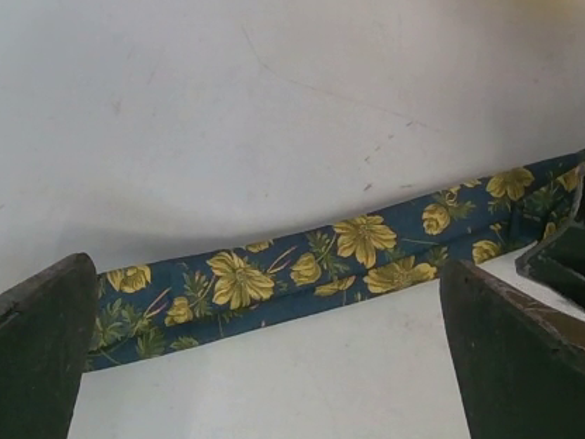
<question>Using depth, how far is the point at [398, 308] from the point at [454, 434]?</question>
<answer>The distance is about 89 millimeters.</answer>
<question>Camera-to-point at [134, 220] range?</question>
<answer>I'd estimate 365 millimeters.</answer>
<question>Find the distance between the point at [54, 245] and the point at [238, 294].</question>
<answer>I'd say 111 millimeters.</answer>
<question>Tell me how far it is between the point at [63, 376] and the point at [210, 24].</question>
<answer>roughly 328 millimeters</answer>
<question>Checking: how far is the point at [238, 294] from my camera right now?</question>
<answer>Approximately 361 millimeters.</answer>
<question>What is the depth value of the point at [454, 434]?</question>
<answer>The camera is 404 millimeters from the point at [454, 434].</answer>
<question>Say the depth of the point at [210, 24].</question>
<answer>408 millimeters or so.</answer>
